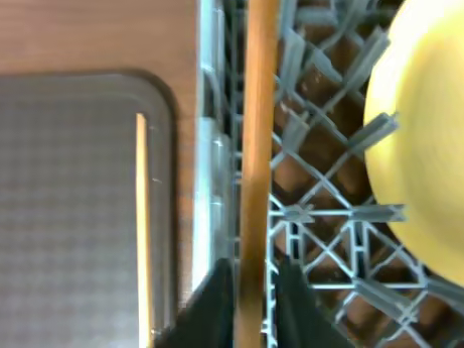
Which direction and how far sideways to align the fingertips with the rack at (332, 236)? right 6.6 cm
